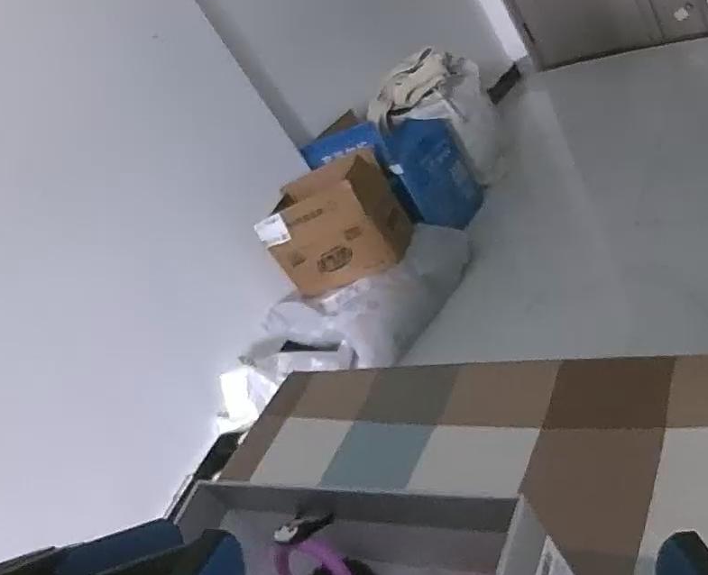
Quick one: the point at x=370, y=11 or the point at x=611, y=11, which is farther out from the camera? The point at x=611, y=11
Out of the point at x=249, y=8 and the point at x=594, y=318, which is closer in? The point at x=594, y=318
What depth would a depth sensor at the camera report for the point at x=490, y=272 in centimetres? 119 centimeters
